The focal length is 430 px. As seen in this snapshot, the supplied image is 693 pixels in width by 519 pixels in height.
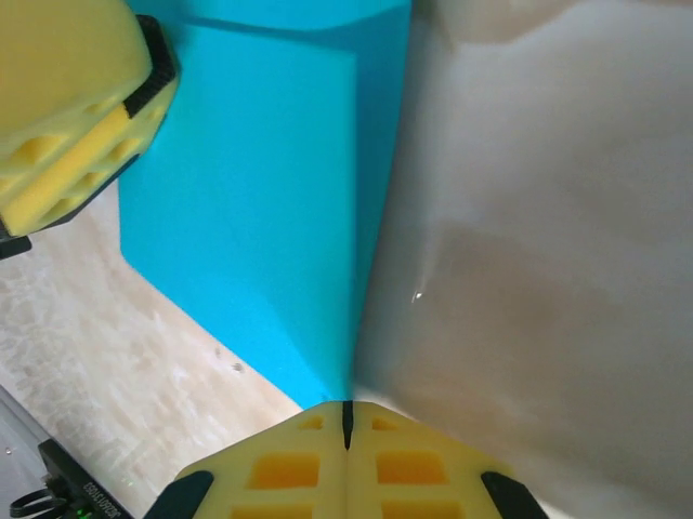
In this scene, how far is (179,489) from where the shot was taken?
6.0 centimetres

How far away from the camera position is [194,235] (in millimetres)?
122

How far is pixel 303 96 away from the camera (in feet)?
0.27

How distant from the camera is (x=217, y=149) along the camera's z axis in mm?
102

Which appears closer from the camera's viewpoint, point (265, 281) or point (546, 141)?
point (546, 141)

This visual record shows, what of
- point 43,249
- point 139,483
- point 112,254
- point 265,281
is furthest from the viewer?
point 139,483

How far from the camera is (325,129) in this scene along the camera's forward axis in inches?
3.22

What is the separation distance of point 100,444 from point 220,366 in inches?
7.50

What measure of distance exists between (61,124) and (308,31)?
0.154 feet

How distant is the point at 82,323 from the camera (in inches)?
8.33

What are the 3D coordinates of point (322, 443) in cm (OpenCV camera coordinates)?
(-0.4, 3.1, 7.2)

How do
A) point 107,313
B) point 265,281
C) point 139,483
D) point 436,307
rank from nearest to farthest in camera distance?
point 436,307, point 265,281, point 107,313, point 139,483

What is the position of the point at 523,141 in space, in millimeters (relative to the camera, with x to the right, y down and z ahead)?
(27, -19, 65)

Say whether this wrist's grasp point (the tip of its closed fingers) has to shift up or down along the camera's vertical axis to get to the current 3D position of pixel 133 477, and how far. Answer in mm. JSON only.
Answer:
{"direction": "down", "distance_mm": 91}

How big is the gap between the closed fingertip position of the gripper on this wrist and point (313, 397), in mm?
22

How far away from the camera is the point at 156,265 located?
0.468 feet

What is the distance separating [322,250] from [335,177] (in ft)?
0.06

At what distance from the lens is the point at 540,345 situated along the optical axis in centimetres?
7.4

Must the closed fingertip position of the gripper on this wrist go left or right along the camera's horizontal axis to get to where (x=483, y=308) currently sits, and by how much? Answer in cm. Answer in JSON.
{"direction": "right", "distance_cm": 2.4}

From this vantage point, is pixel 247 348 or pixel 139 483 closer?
pixel 247 348

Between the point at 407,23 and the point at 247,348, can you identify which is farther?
the point at 247,348

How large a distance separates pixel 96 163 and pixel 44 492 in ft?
1.22

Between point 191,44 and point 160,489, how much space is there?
0.23m

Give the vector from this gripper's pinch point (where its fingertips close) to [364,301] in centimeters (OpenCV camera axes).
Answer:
(0.3, -2.7, 0.1)

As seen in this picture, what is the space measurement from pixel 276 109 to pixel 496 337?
6.2 centimetres

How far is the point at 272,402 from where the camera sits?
132 mm

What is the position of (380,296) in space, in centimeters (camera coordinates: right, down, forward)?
(0.7, 0.7, 9.2)
